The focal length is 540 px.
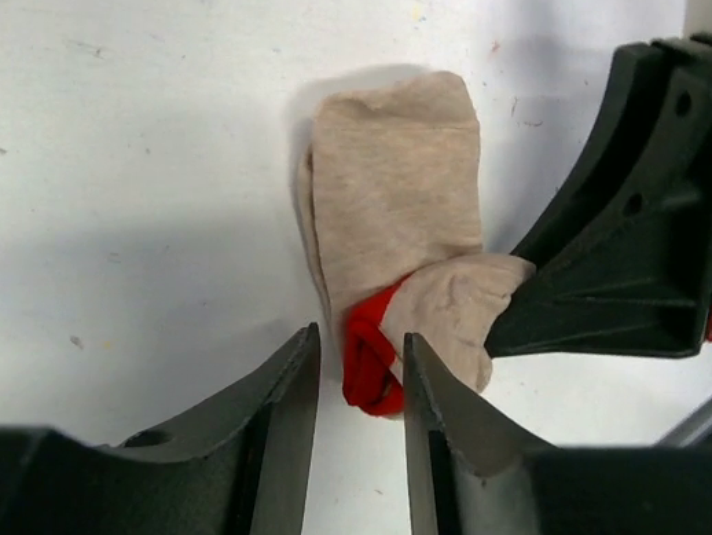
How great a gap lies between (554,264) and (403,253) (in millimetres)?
54

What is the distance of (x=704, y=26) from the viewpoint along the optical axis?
178mm

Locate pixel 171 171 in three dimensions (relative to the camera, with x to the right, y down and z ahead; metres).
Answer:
(-0.054, -0.028, 0.159)

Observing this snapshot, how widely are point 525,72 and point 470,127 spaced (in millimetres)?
71

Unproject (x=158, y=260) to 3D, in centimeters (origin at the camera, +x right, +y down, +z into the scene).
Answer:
(-5.7, -0.2, 15.8)

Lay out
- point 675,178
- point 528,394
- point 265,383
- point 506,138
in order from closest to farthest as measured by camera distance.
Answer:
point 265,383 → point 675,178 → point 506,138 → point 528,394

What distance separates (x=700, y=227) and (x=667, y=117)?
0.037 meters

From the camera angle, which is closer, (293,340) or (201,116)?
(293,340)

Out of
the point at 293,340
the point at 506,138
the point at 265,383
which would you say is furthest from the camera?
the point at 506,138

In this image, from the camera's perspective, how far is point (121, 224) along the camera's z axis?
0.500 ft

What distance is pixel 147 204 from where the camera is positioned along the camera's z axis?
0.156m

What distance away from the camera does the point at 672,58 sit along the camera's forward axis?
0.581ft

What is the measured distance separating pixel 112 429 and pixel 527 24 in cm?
23.8

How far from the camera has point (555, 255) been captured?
0.209 m

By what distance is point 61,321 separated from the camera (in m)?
0.145

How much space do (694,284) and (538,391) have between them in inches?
4.42

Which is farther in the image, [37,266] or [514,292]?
[514,292]

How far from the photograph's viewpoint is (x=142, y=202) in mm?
155

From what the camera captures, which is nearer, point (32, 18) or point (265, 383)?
point (265, 383)

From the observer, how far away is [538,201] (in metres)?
0.261

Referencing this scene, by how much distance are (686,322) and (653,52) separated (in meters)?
0.095

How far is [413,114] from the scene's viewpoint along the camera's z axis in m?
0.194

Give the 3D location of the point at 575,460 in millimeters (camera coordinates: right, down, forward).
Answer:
(14, 12, 32)
